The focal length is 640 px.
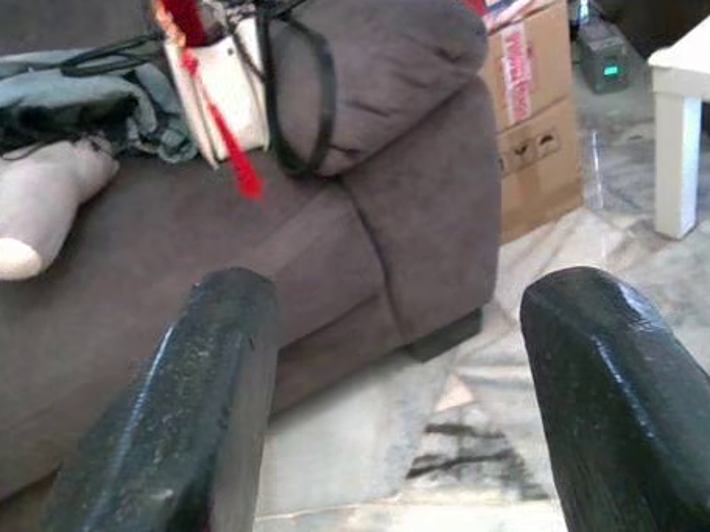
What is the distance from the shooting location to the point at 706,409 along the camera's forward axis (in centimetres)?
6.3

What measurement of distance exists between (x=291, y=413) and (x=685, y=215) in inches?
29.57

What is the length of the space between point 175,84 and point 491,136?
0.448 m

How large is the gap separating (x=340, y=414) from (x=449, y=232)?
346 millimetres

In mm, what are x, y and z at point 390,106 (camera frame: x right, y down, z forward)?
(41, -188, 740)

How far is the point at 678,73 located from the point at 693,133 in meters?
0.119

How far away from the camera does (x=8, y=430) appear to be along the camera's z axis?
78.5cm

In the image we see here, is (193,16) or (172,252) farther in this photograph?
(172,252)

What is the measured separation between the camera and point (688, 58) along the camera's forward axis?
89.9 cm

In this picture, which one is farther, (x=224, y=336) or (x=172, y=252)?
(x=172, y=252)

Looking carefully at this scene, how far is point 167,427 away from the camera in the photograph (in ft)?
0.205

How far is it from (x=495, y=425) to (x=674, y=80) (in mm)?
573

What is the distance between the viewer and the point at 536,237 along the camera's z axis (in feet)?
3.915

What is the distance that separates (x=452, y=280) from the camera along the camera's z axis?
3.174 ft

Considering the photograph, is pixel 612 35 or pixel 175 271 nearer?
pixel 175 271

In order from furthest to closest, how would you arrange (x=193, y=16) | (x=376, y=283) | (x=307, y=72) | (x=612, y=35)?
(x=612, y=35) > (x=376, y=283) > (x=307, y=72) > (x=193, y=16)

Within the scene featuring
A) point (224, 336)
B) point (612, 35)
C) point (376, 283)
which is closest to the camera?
point (224, 336)

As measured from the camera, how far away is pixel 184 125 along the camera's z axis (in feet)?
2.980

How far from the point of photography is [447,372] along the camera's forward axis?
3.350 feet

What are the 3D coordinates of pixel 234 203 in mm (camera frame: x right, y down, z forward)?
(-154, -81, 806)

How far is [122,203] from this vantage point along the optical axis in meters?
0.842

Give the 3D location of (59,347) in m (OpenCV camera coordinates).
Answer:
(-0.360, 0.100, 0.768)

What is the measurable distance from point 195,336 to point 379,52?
706mm
